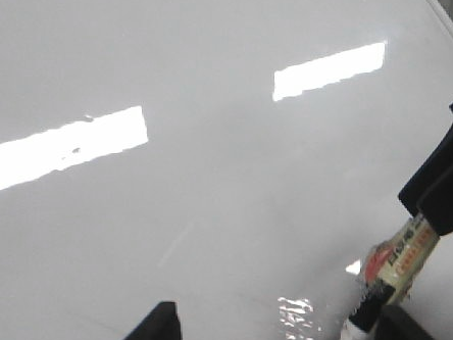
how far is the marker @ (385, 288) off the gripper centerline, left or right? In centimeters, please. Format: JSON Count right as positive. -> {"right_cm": 5.7}
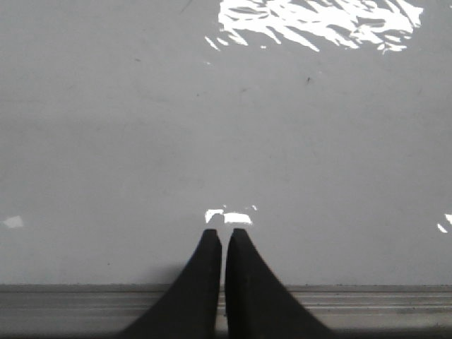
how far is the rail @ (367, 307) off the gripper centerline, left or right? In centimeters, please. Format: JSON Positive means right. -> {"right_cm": 6.0}
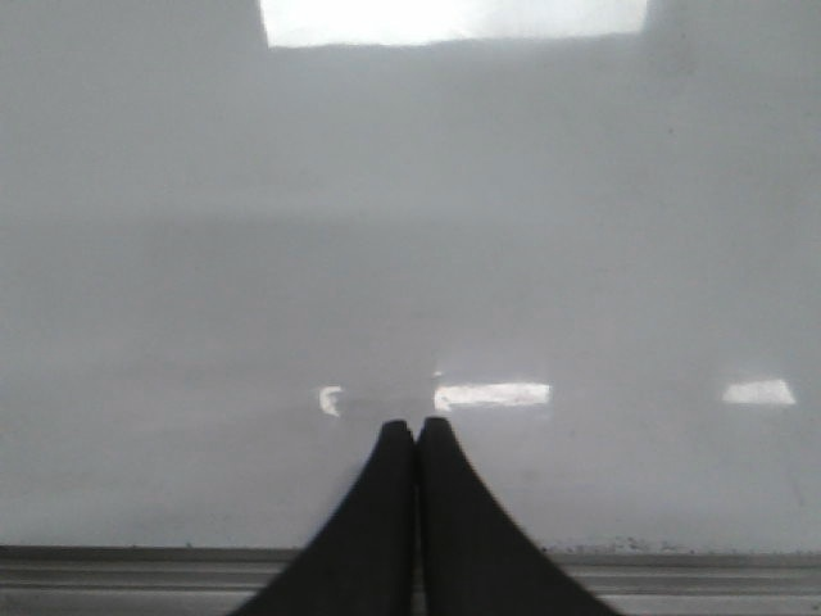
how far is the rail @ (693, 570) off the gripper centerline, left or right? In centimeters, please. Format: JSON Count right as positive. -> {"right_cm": 6.5}
